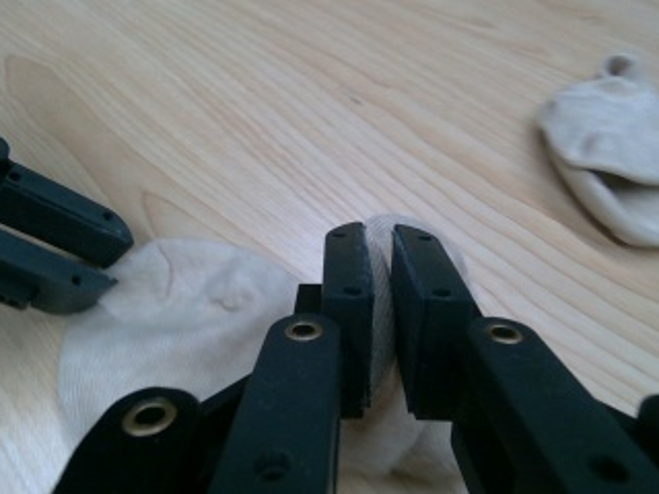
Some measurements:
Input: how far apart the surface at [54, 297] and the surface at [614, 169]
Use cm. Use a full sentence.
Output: The direct distance between the surface at [54, 297] and the surface at [614, 169] works out to 19.8 centimetres.
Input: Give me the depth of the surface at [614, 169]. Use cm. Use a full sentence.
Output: From the viewpoint of this photo, the surface at [614, 169] is 16.6 centimetres away.
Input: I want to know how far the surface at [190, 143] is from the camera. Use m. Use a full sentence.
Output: The distance from the camera to the surface at [190, 143] is 0.200 metres.
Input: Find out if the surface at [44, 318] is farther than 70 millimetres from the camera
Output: Yes.
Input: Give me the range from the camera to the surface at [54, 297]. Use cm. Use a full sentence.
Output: The distance between the lens and the surface at [54, 297] is 13.5 centimetres.
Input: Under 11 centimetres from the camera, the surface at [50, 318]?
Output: No.
